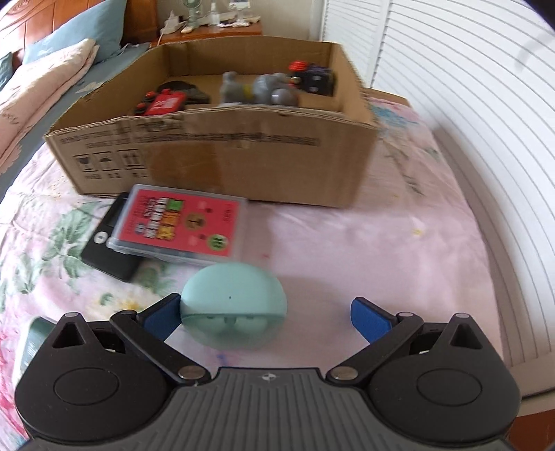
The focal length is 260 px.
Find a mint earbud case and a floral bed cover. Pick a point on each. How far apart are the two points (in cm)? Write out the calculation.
Mint earbud case: at (232, 305), depth ~ 12.0 cm
Floral bed cover: at (346, 249), depth ~ 17.3 cm
Gap across the image ~ 7.4 cm
Depth gap = 17.3 - 12.0 = 5.3 cm
Total distance = sqrt(gap across the image**2 + depth gap**2) = sqrt(7.4**2 + 5.3**2) = 9.1 cm
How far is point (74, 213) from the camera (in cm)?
18.6
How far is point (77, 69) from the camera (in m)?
0.609
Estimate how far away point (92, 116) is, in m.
0.188
